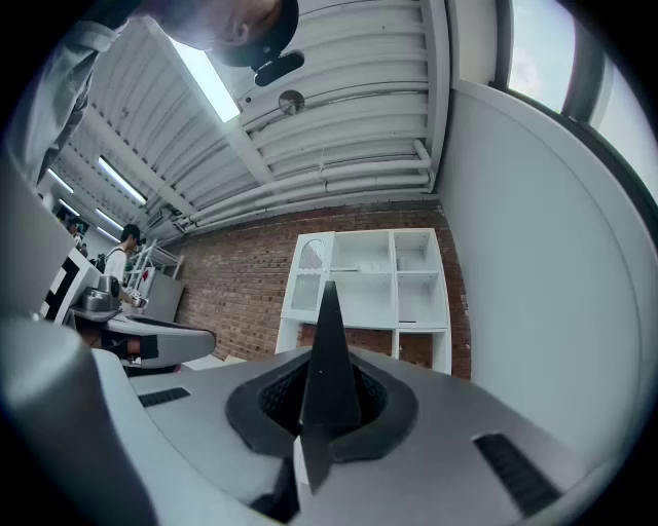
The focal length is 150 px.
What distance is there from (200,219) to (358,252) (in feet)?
8.62

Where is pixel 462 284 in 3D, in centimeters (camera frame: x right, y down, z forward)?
(106.3, 14.9, 101.7)

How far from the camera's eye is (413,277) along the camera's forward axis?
92.4cm

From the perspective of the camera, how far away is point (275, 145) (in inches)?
55.94

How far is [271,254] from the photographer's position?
164.3 centimetres

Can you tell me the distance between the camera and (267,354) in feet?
3.84

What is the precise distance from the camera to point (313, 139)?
4.422 feet

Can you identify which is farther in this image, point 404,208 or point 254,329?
point 404,208

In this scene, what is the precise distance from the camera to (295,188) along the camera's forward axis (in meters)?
1.62

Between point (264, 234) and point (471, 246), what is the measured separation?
6.845 ft

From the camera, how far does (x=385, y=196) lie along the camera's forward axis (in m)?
1.55

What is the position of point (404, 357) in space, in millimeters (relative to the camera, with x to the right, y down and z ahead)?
(518, 630, 917)

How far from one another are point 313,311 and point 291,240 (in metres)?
0.98

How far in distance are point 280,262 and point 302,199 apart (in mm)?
782

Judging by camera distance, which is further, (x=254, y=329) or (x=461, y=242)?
(x=254, y=329)

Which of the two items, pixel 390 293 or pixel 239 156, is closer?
pixel 390 293

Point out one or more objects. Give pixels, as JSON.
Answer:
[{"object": "white ribbed ceiling", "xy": [350, 113]}]

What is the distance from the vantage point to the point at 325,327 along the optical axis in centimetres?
10.7
